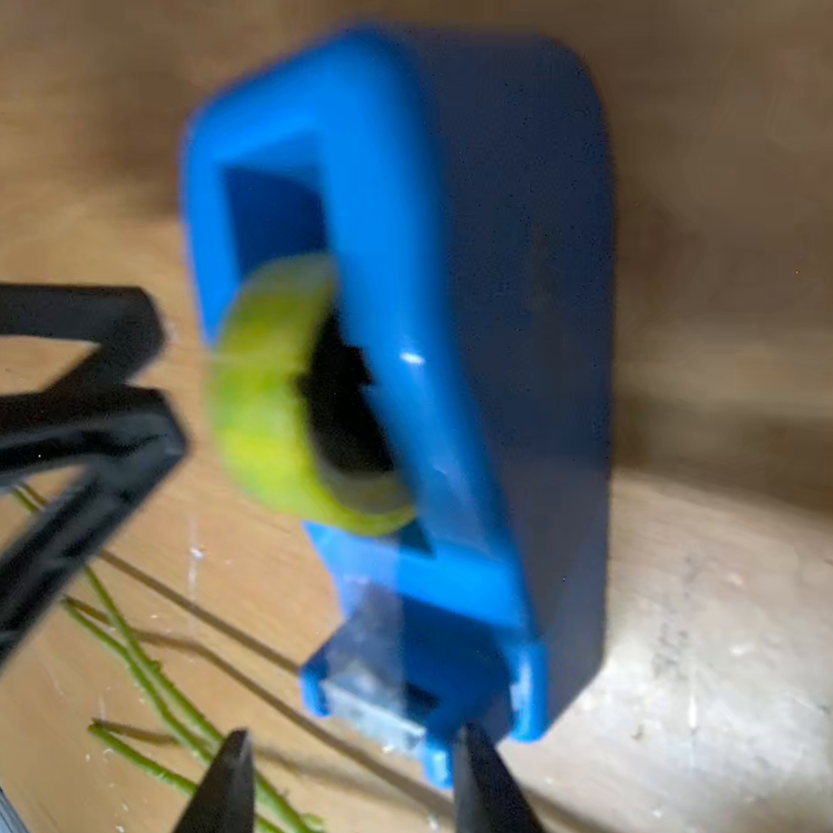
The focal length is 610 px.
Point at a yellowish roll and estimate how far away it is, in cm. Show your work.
Location: (271, 440)
Edge pixels: (249, 275), (331, 526)
Apparent size = sqrt((331 - 249)^2 + (526 - 275)^2) = 264 px
True size ≈ 3.6 cm
Distance = focal length * true size / apparent size = 610 * 3.6 / 264 = 8.3 cm
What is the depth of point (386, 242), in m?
0.075
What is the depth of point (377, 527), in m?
0.093
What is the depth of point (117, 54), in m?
0.186
